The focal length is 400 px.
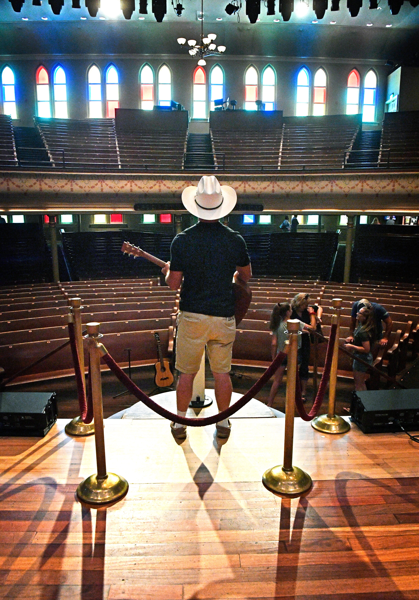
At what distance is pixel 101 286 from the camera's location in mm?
10289

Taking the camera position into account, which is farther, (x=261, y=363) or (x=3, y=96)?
(x=3, y=96)

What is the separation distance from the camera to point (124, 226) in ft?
60.0

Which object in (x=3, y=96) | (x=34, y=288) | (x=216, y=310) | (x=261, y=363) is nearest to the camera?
(x=216, y=310)

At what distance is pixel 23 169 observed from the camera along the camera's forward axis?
1142 cm

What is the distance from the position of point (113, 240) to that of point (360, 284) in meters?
10.1

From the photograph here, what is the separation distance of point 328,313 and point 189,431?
5095 mm

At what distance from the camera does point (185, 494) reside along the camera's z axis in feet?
7.51

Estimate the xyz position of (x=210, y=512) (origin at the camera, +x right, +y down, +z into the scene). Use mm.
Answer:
(5, 1154, 2146)

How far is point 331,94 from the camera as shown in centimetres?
1802

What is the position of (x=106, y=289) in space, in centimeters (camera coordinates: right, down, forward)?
(-249, -25, 955)

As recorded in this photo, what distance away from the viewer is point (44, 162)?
39.9 feet

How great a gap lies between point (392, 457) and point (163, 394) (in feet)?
6.81

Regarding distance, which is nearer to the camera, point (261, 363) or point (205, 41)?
point (261, 363)

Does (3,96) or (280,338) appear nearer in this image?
(280,338)

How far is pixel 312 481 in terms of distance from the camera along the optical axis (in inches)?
95.3

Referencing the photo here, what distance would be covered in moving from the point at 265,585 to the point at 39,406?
193 centimetres

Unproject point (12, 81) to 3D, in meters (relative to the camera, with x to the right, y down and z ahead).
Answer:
(-8.76, -9.75, 17.62)

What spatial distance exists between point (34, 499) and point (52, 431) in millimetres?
715

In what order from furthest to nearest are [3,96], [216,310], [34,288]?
[3,96], [34,288], [216,310]

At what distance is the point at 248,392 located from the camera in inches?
90.6

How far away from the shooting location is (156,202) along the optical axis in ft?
41.5

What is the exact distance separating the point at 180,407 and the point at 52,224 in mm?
11121
